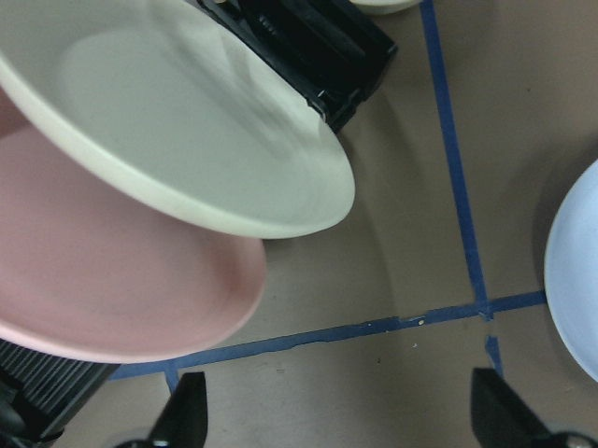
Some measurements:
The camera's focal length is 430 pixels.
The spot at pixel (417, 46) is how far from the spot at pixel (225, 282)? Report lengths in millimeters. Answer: Roughly 222 millimeters.
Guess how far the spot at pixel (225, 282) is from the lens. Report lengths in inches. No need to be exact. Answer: Roughly 10 inches.
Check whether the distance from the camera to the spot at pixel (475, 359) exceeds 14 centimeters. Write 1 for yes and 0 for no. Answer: 1
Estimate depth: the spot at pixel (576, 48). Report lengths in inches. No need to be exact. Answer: Roughly 13 inches.
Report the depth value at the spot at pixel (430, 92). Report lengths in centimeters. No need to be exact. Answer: Roughly 32 centimeters.
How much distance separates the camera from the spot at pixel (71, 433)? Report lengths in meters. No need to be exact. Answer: Roughly 0.34 meters.
